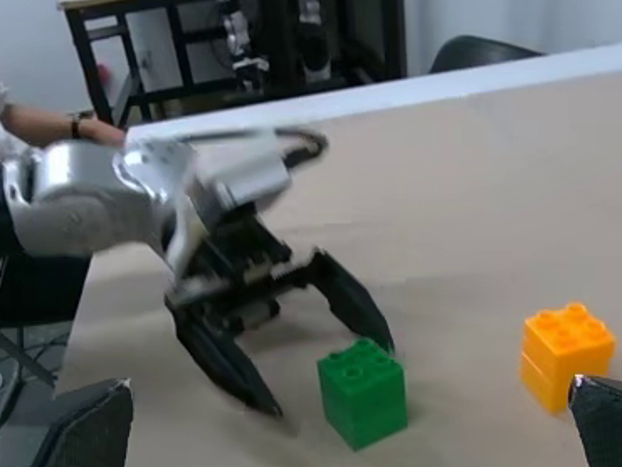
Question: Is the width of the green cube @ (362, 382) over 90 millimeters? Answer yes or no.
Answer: no

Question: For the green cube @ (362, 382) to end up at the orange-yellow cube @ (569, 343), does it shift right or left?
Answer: right

